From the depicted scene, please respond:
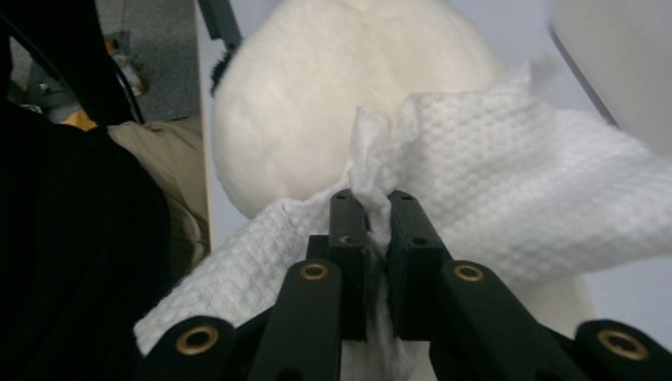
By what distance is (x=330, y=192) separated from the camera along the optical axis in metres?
0.109

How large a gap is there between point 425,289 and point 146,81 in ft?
4.646

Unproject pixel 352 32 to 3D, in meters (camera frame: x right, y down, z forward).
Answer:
(0.007, -0.066, 0.144)

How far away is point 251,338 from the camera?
0.061m

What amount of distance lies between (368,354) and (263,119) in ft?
0.283

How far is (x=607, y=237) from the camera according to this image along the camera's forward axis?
8.6 cm

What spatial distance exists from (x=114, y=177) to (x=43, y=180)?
0.057m

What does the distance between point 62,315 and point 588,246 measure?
33.4 centimetres

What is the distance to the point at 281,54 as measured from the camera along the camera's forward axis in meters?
0.138

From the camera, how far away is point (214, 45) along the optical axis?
340 millimetres

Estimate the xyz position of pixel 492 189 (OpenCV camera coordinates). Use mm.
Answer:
(49, 0, 107)

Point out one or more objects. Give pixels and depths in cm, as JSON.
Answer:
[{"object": "plush toy", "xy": [317, 81], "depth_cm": 13.1}, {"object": "bunched white wipe", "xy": [514, 191], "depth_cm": 10.3}]

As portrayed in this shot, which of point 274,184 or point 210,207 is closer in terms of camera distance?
point 274,184

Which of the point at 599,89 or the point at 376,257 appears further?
the point at 599,89

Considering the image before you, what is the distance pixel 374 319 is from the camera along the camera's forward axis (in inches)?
3.41

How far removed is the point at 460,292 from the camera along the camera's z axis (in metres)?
0.062

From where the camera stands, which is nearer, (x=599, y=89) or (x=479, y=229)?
(x=479, y=229)

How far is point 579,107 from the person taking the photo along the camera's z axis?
28.7cm
